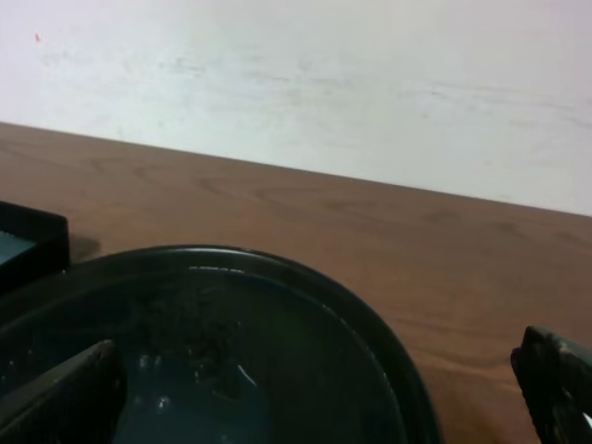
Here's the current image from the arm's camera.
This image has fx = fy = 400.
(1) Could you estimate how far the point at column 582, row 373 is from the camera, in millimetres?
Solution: roughly 69 mm
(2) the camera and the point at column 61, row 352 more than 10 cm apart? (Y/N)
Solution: Y
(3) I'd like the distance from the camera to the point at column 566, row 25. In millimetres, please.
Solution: roughly 465 mm
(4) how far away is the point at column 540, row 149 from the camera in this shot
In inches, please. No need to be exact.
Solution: roughly 21 in
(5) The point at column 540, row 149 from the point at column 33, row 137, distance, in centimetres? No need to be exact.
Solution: roughly 83 cm
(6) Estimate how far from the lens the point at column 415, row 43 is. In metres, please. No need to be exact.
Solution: roughly 0.52 m
